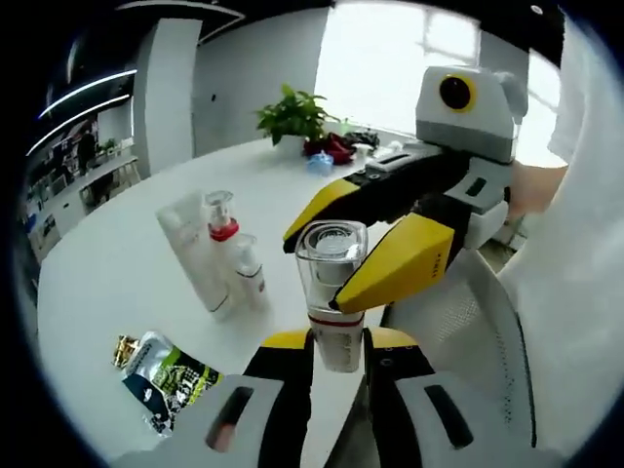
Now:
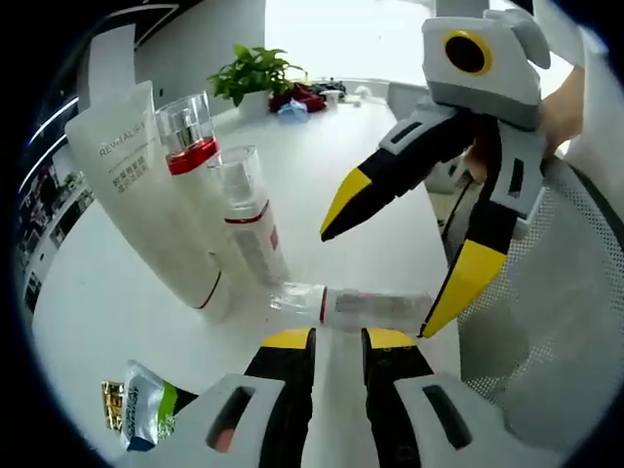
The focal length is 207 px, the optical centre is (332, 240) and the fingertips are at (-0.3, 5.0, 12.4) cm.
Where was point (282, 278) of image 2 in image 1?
[265, 307]
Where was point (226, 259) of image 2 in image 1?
[232, 288]
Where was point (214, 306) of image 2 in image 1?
[219, 312]
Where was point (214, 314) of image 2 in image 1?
[218, 316]
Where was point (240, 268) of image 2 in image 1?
[240, 295]
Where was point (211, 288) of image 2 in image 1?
[221, 301]
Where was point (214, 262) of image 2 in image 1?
[226, 288]
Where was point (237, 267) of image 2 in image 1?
[239, 294]
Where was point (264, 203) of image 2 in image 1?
[258, 267]
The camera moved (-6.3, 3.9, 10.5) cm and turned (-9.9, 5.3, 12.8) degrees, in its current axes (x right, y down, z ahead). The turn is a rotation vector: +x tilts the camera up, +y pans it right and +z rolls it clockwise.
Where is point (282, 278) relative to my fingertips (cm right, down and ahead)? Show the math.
Same point in image 1: (265, 307)
Lens distortion: too large to triangulate
Depth ≈ 18.1 cm
Right of the camera = (x − centre x) × depth / focal length = (282 − 332) × 18.1 / 207 = -4.4 cm
Down from the camera = (y − centre y) × depth / focal length = (278 − 240) × 18.1 / 207 = 3.3 cm
From the fingertips = (right, down, depth) − fingertips = (-4.4, 3.3, 18.1) − (-0.3, 5.0, 12.4) = (-4.1, -1.7, 5.7) cm
Would the fingertips close on that exact spot? no
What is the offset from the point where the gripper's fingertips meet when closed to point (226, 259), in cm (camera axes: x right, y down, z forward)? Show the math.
Same point in image 1: (232, 288)
Lens distortion: too large to triangulate
Depth ≈ 15.5 cm
Right of the camera ≈ -8.8 cm
Down from the camera ≈ 1.6 cm
From the fingertips = (right, down, depth) − fingertips = (-8.8, 1.6, 15.5) − (-0.3, 5.0, 12.4) = (-8.5, -3.4, 3.1) cm
Would the fingertips close on that exact spot? no
